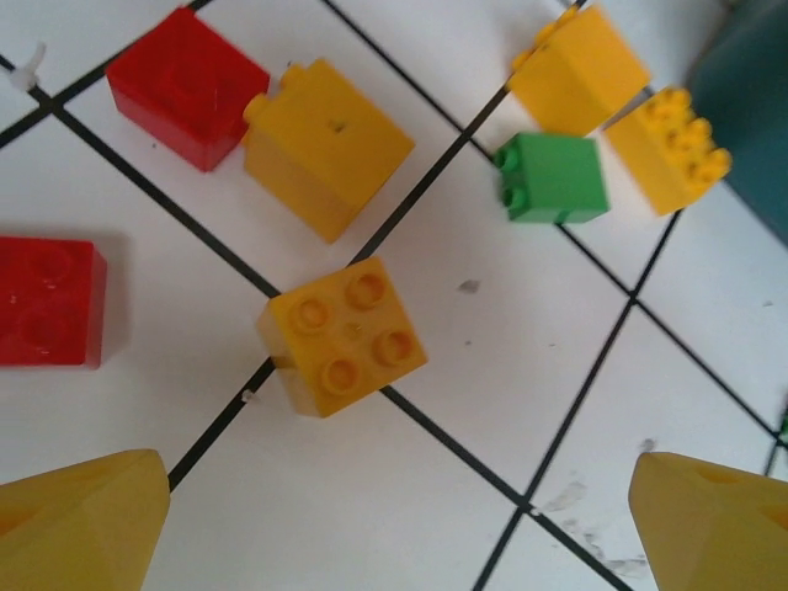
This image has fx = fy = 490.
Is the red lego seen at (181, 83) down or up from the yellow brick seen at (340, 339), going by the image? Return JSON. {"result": "up"}
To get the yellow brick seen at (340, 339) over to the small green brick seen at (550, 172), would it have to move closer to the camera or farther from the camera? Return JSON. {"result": "farther"}
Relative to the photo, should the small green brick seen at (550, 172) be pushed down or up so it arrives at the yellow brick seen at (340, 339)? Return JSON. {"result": "down"}
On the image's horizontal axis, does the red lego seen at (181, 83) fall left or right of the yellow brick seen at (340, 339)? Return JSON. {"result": "left"}
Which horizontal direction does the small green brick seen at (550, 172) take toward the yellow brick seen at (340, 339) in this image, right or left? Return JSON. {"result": "left"}
